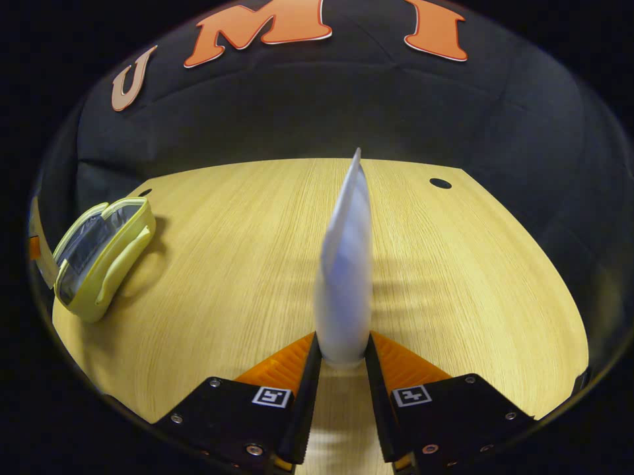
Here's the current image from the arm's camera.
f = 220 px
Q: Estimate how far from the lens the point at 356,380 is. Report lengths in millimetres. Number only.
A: 140
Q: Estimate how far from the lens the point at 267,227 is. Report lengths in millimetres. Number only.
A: 324
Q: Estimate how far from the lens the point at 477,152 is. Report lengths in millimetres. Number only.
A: 424
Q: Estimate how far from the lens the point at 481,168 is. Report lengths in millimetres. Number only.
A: 450
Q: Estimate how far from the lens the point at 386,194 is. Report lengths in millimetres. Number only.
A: 374
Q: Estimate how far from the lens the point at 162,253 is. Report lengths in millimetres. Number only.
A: 298
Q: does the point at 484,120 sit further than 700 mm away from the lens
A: no
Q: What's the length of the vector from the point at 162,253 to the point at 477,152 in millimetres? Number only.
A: 790
